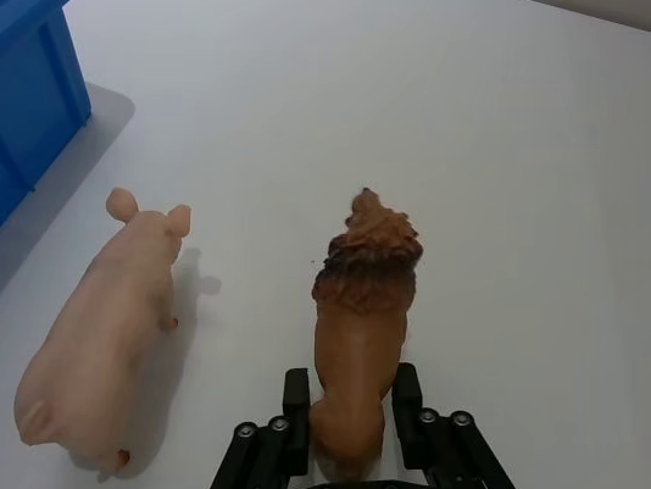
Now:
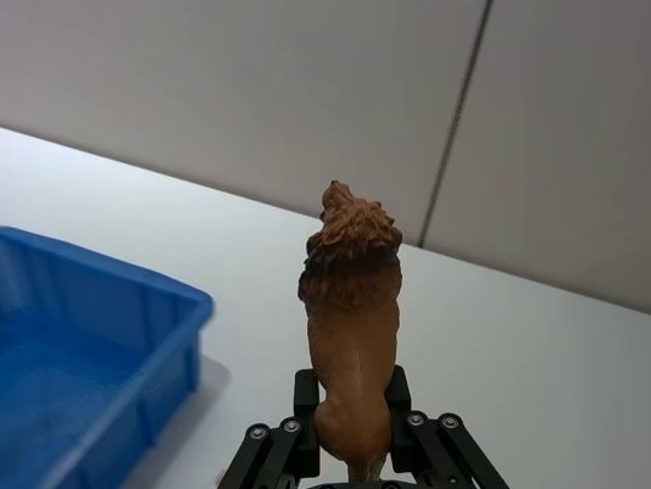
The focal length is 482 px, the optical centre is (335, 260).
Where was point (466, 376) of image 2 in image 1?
[444, 101]
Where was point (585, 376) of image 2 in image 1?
[585, 100]
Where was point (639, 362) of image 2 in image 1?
[646, 85]
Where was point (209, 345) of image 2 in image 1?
[101, 74]
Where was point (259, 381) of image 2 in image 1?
[175, 113]
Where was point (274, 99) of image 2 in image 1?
out of view
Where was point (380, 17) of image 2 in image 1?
out of view
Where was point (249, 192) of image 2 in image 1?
out of view
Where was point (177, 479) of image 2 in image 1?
[71, 229]
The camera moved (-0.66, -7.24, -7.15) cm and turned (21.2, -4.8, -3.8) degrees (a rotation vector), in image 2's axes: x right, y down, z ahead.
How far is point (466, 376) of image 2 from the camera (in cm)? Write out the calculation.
Match in image 1: (444, 101)
Lens distortion: small
Without the rotation = (444, 101) rotated by (-21.2, 4.8, 3.8) degrees = (486, 292)
Parallax in y = 292 - 376 = -84 px
Pixels from centre = 292 - 260 = 32 px
Depth = (focal length × move down - pixels from centre × move ahead) / parallax = (482 × (-7.24) - 32 × (-7.15)) / (-84) = (-3489.68 - (-228.8)) / (-84) = -3260.88 / (-84) = 38.8 cm
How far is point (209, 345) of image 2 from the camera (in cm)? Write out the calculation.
Match in image 1: (101, 74)
Lens distortion: small
Without the rotation = (101, 74) rotated by (-21.2, 4.8, 3.8) degrees = (169, 252)
Parallax in y = 252 - 345 = -93 px
Pixels from centre = 252 - 260 = -8 px
Depth = (focal length × move down - pixels from centre × move ahead) / parallax = (482 × (-7.24) - (-8) × (-7.15)) / (-93) = (-3489.68 - 57.2) / (-93) = -3546.88 / (-93) = 38.1 cm
